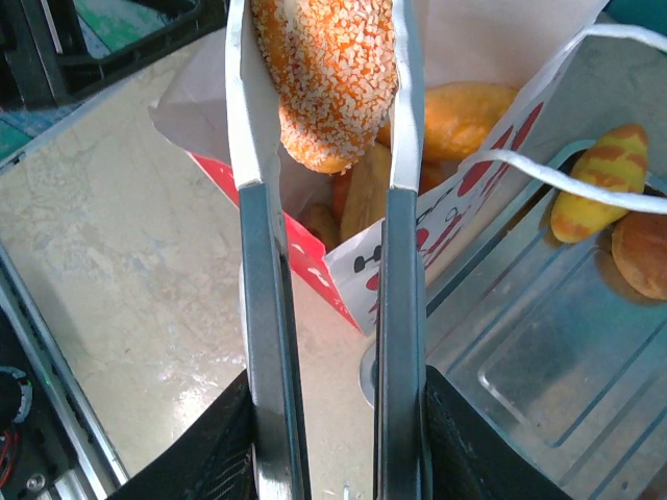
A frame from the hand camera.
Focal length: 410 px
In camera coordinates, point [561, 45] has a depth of 23.2 cm.
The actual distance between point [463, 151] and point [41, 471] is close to 48.0 cm.
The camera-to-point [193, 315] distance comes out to 42.2 cm.
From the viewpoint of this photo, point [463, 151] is 31.3 cm away.
